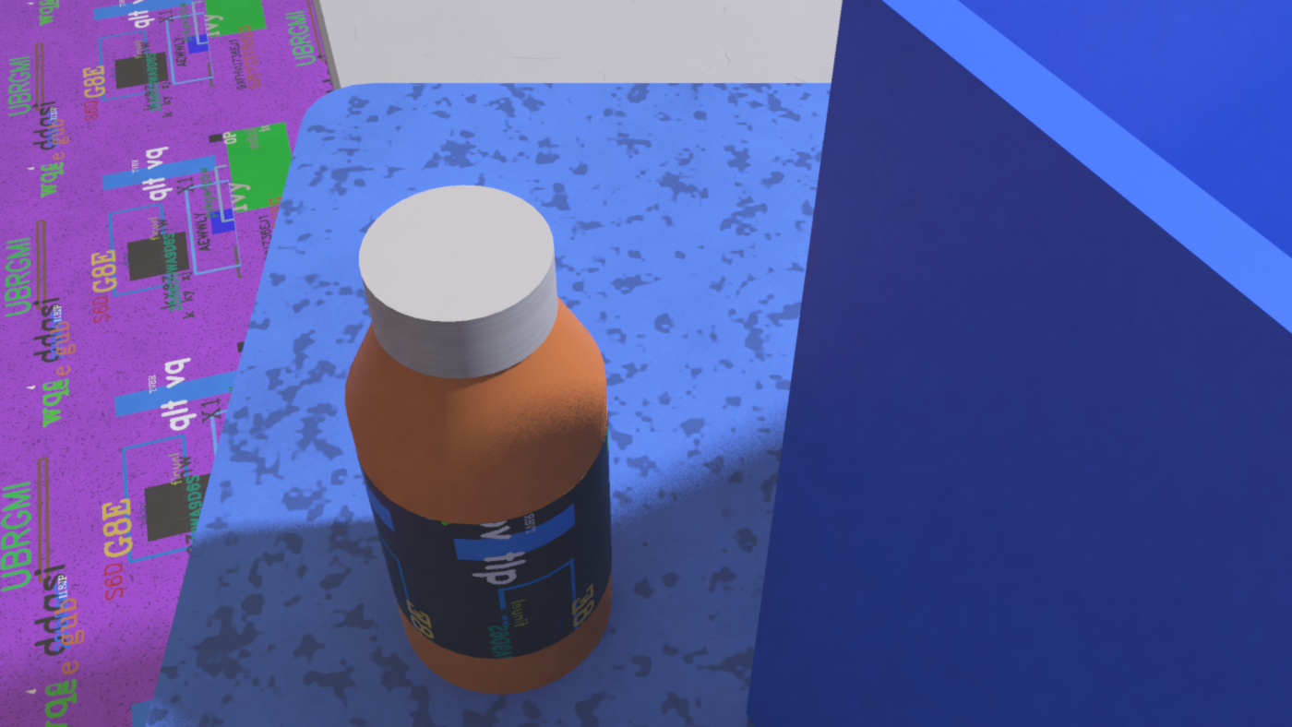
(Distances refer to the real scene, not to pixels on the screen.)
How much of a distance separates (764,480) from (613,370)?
48mm

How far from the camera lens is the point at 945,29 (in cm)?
13.0

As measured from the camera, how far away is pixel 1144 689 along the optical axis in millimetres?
141

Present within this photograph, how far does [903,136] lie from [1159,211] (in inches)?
1.31

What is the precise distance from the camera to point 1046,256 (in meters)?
0.13

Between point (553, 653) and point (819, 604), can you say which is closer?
point (819, 604)

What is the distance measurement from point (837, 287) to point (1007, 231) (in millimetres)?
36

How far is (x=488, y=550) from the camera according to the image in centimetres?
22.8

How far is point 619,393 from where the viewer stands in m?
0.32

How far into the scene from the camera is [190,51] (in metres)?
1.73

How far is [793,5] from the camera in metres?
0.43

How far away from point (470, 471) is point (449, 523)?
0.046 ft

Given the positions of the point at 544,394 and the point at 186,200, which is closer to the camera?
the point at 544,394

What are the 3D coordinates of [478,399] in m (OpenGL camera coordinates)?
(-0.026, -0.006, -0.207)

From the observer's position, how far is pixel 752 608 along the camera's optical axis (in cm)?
28.1

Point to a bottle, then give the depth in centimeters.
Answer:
[483, 440], 21.0 centimeters

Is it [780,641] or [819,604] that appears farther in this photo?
[780,641]

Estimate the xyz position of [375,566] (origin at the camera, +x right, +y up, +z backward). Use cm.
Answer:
(-5.9, -4.4, -28.8)
